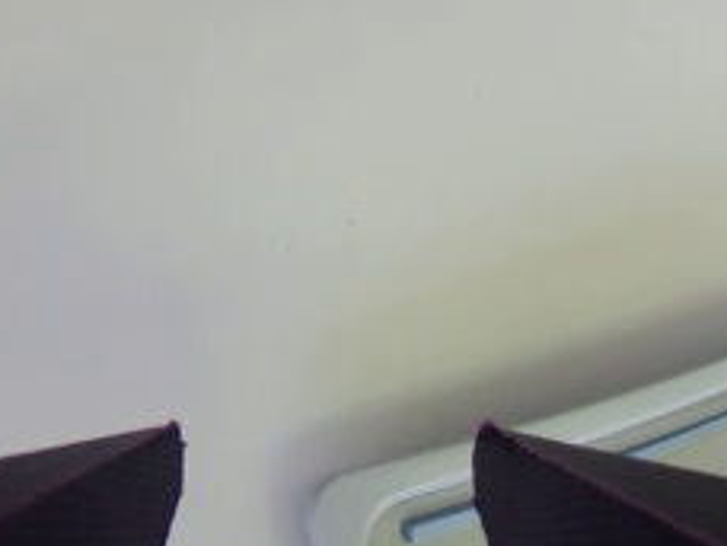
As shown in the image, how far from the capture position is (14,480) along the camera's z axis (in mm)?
71

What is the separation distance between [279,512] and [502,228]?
0.132m

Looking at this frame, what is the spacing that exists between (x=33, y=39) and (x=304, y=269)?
0.459ft

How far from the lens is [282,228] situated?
25.1cm

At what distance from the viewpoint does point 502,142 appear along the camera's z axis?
284 millimetres

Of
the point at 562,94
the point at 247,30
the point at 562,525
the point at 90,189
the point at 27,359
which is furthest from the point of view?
the point at 562,94

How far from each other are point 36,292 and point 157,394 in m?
0.053

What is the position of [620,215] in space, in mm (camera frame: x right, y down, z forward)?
(107, -23, 288)

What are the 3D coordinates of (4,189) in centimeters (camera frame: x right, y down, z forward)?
(-12.5, -2.9, 23.1)

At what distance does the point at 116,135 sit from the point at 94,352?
0.079 metres

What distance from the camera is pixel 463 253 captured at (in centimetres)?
26.4

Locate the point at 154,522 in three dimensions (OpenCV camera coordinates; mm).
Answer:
(-30, 37, 99)

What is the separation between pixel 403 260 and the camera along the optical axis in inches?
10.14

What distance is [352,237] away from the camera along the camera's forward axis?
25.6 cm

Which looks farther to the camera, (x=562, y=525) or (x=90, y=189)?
(x=90, y=189)

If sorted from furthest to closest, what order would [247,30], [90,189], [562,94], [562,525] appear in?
[562,94] → [247,30] → [90,189] → [562,525]

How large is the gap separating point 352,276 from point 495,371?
2.40 inches

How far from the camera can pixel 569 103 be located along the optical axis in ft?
0.984

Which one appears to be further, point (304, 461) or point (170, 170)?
point (170, 170)

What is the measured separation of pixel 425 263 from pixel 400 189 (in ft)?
0.096

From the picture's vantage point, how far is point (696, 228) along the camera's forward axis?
29.7 centimetres

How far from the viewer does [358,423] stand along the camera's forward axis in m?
0.235

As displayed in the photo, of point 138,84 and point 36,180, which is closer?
point 36,180
